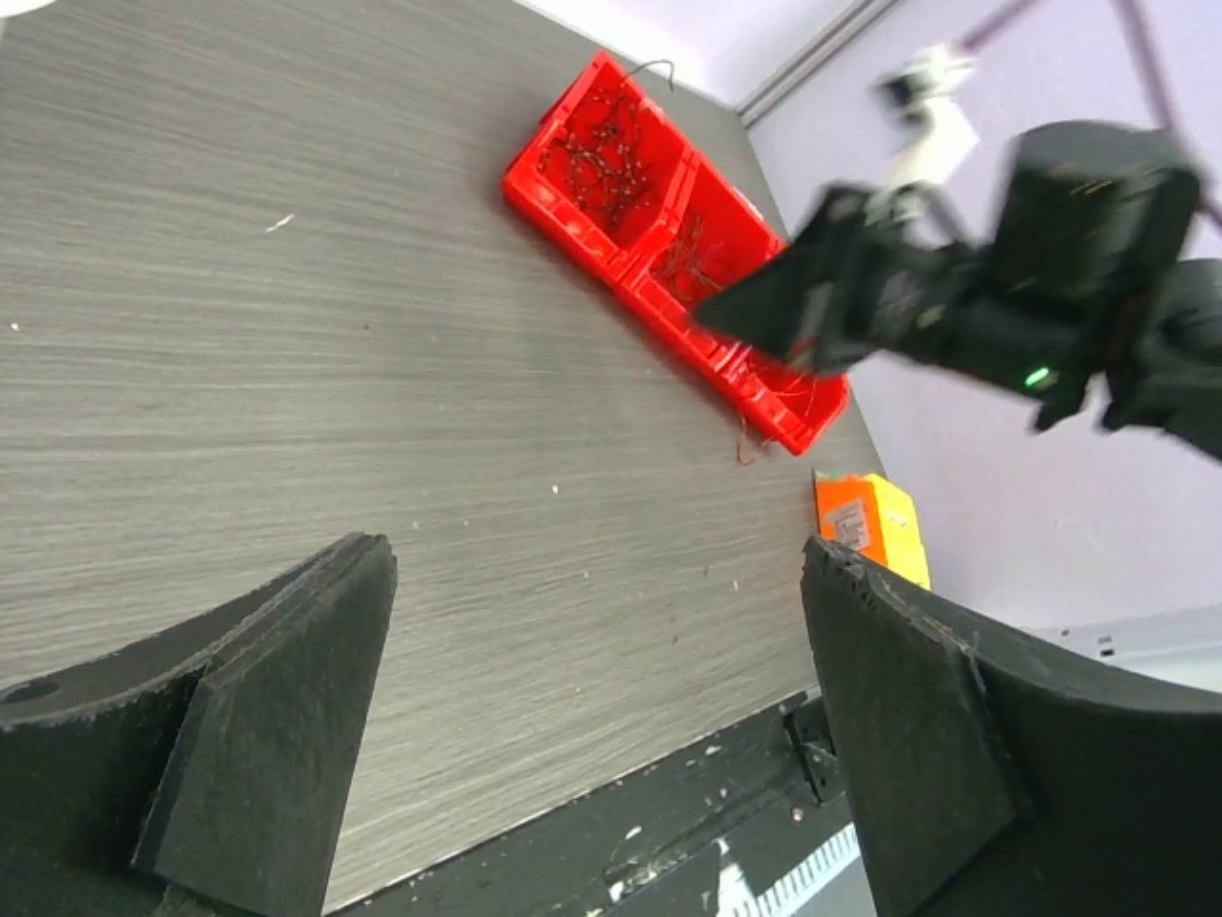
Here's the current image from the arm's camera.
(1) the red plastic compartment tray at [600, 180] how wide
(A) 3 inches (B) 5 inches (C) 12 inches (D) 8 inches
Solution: B
